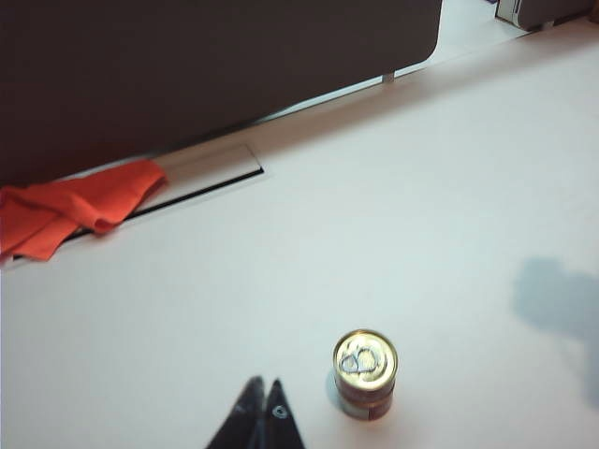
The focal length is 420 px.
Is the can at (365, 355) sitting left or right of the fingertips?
Right, I think.
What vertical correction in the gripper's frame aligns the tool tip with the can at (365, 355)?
It's 194 mm down.
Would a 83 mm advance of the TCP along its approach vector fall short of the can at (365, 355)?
yes
